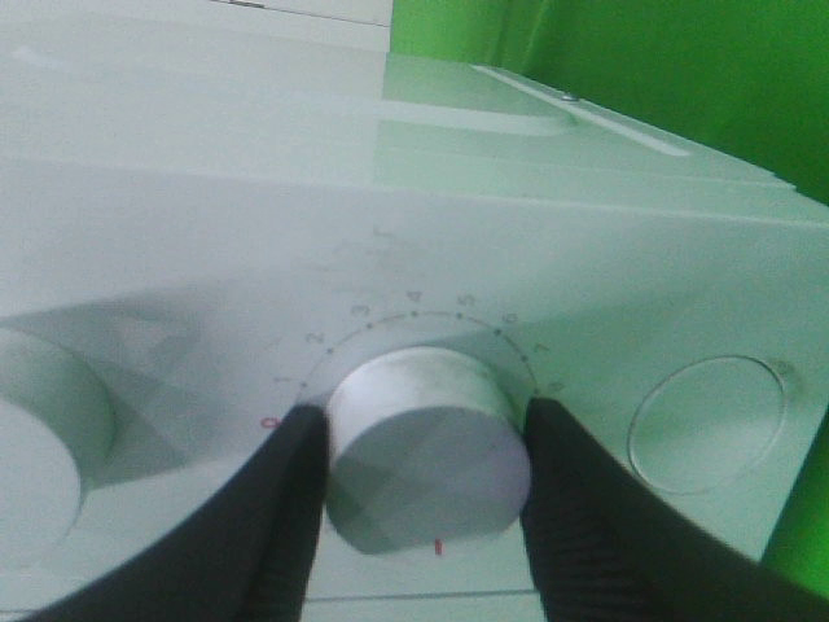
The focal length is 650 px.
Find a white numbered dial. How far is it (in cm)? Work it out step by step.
Location: (428, 454)
Edge pixels: (404, 348), (438, 544)
Span in the image = √((438 - 404)² + (544 - 348)²) = 199 px
Physical span ≈ 3.5 cm
Distance from the camera = focal length × physical span / span in the image = 650 × 3.5 / 199 = 11.4 cm
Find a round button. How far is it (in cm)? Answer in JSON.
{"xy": [706, 420], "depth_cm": 13.4}
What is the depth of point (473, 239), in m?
0.109
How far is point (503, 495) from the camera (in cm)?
11.3
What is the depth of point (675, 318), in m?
0.122
